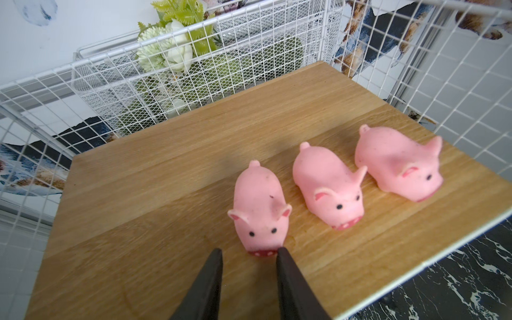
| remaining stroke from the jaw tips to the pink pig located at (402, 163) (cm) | 2.2 |
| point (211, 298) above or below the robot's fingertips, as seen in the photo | below |
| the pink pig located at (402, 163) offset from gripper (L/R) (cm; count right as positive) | +8.2 |
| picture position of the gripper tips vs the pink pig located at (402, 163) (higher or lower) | lower |
